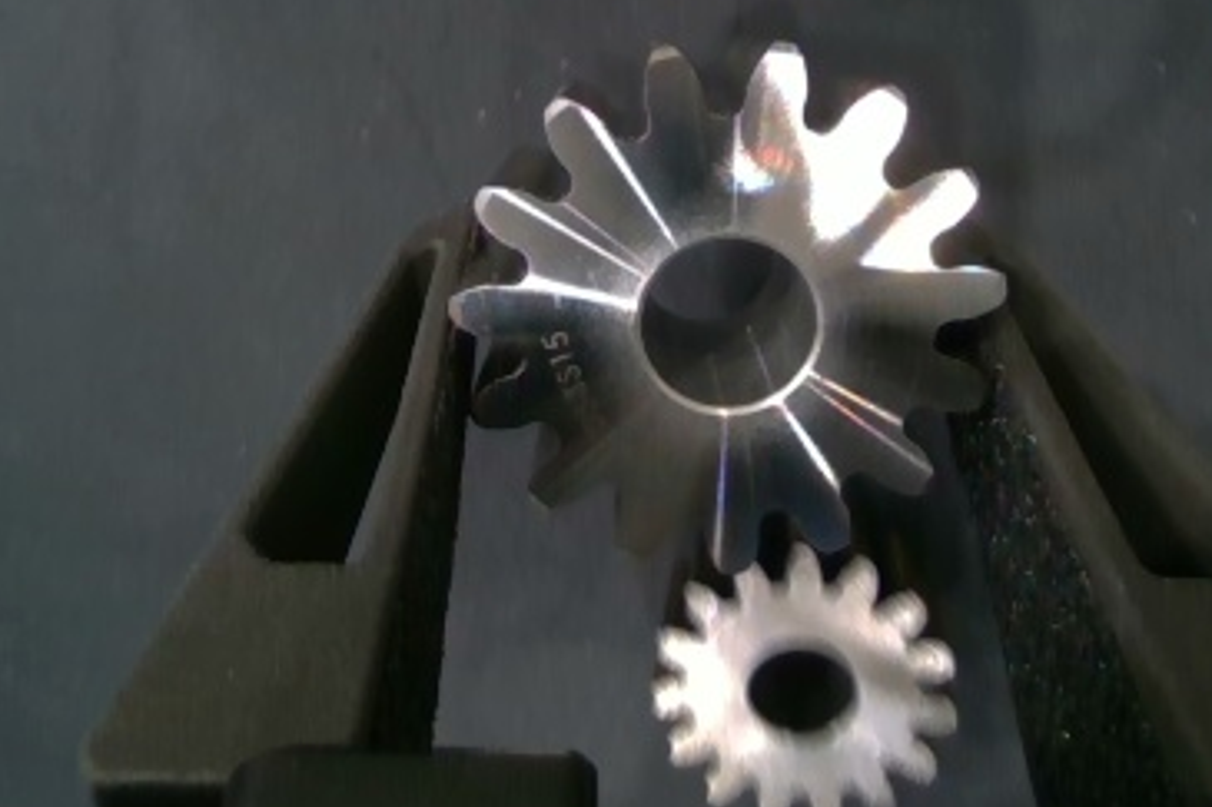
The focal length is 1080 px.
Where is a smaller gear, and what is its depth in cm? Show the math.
Position in the image: (805, 689)
Edges: (670, 745), (938, 645)
Size in pixels = sqrt((938 - 670)**2 + (745 - 645)**2) = 286 px
Actual size ~ 4.1 cm
Depth = focal length * actual size / size in pixels = 1080 * 4.1 / 286 = 15.5 cm
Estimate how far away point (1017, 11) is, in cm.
15.4
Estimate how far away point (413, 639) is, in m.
0.08
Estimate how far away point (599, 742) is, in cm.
18.4
